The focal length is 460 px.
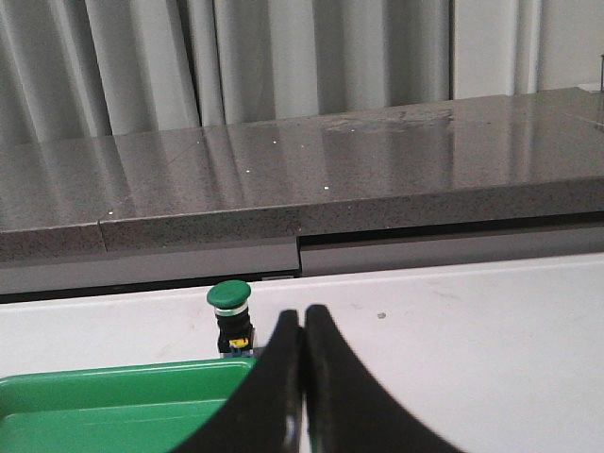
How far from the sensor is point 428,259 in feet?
1.835

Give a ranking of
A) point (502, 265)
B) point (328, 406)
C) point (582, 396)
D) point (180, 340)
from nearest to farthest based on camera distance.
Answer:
point (328, 406)
point (582, 396)
point (180, 340)
point (502, 265)

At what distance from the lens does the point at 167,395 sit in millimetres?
391

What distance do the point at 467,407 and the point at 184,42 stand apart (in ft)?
3.269

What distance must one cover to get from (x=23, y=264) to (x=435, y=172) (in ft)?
1.720

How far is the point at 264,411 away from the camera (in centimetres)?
7.0

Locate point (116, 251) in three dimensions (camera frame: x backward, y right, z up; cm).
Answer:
(-55.7, -21.8, -4.3)

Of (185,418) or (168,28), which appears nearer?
(185,418)

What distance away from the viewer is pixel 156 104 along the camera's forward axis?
113.9 centimetres

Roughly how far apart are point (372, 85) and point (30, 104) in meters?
0.828

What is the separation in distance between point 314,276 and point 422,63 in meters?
0.714

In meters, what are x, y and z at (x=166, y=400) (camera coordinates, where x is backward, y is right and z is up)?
(-0.391, -0.111, -0.155)

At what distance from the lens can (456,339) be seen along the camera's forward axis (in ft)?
1.407

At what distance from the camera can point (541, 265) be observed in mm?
533

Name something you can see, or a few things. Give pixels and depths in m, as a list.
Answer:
- green tray (124,385): 0.393 m
- green button (231,318): 0.395 m

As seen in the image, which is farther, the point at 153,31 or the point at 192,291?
the point at 153,31

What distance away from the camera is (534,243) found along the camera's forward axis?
1.790 feet

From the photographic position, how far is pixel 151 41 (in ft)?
3.530
